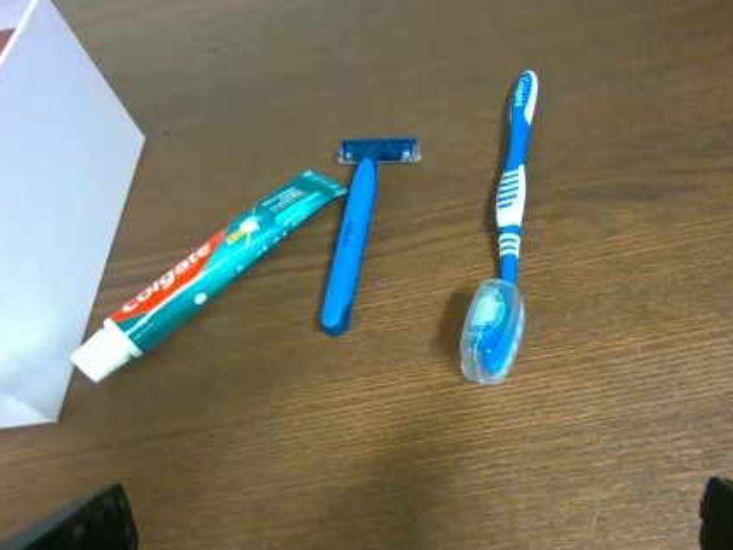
i need the depth for the toothpaste 9.6 inches.
So how far away from us is the blue-and-white toothbrush in this picture? 8.1 inches.
Before I do anything, I need to know how wide the toothpaste is. 0.9 inches.
What is the maximum extent of the toothpaste? 5.6 inches.
What's the camera's distance to the blue plastic razor at (367, 153)? 11.6 inches.
